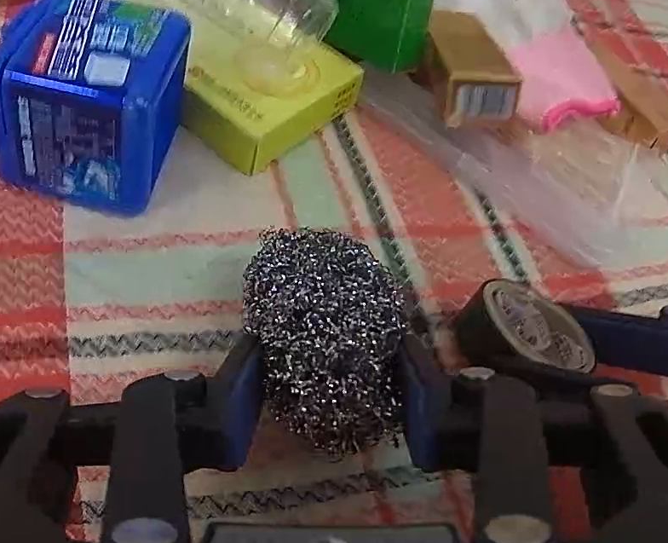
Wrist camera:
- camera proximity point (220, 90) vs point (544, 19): Point (220, 90).
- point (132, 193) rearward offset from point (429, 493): 2.6 centimeters.
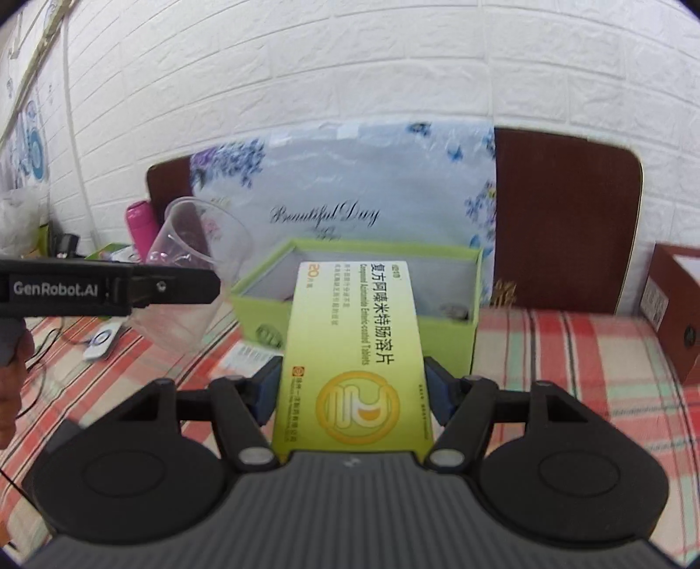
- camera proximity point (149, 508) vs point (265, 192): Point (149, 508).
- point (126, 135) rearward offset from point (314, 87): 15.1 centimeters.
